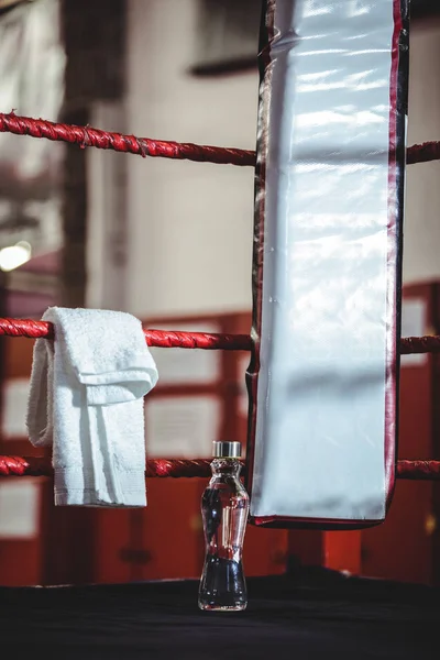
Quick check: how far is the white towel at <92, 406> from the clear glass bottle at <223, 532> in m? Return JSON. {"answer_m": 0.27}
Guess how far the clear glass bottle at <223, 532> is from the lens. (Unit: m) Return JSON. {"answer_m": 2.17}
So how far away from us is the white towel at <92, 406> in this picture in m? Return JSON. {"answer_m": 2.15}
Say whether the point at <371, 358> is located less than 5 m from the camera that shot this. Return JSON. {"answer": true}
